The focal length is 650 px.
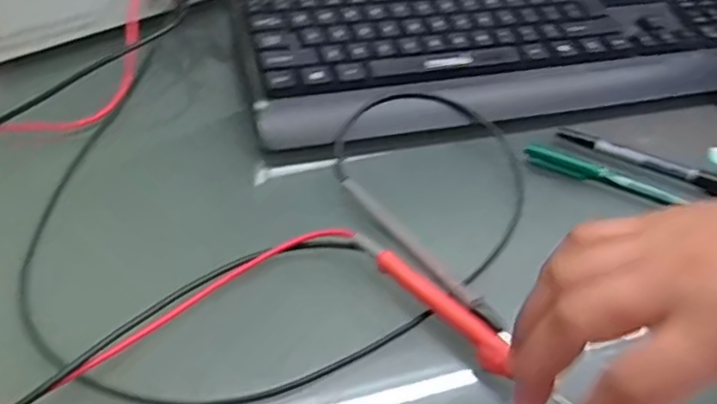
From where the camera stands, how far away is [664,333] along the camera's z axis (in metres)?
0.23

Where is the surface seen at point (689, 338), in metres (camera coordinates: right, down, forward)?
(0.111, 0.046, 0.221)

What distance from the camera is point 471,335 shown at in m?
0.34

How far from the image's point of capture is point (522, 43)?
18.72 inches

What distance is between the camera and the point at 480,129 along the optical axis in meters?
0.44

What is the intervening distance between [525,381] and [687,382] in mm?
60

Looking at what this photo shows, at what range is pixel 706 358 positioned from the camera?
0.716 ft

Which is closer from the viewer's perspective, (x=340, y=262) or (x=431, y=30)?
(x=340, y=262)

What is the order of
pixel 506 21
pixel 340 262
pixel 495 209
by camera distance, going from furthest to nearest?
pixel 506 21 > pixel 495 209 > pixel 340 262

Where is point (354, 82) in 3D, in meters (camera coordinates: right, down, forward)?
(-0.003, -0.082, 0.436)

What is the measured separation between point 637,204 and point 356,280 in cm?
19.9

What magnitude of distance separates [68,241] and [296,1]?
0.792ft

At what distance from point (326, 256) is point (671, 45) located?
326 mm

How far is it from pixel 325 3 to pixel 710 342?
1.144 ft

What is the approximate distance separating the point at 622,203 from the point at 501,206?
81mm

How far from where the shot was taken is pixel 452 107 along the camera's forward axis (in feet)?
1.46

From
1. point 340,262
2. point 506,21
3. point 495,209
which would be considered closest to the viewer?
point 340,262

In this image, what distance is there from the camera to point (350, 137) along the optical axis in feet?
1.39

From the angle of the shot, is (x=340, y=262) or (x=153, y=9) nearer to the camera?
(x=340, y=262)

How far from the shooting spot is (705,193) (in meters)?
0.43

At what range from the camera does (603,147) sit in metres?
0.45

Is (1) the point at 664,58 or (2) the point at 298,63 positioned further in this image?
(1) the point at 664,58

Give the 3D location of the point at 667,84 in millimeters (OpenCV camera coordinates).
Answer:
(238, -91, 499)
